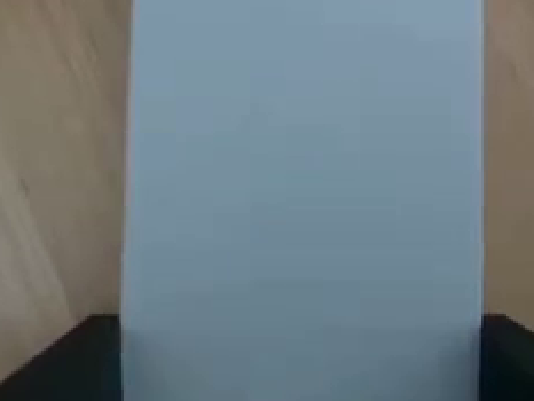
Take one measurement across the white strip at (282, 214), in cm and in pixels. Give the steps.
Real span ≈ 4.8 cm
Opposite edges: (130, 213), (481, 217)
Apparent span = √((481 − 130)² + (217 − 213)²) = 351 px
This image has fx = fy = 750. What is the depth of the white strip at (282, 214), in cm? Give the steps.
Depth = focal length × real span / apparent span = 750 × 4.8 / 351 = 10.3 cm
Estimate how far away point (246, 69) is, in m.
0.104
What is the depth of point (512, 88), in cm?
10.5
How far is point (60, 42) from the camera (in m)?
0.106
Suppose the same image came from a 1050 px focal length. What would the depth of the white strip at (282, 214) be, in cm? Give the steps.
Depth = focal length × real span / apparent span = 1050 × 4.8 / 351 = 14.4 cm
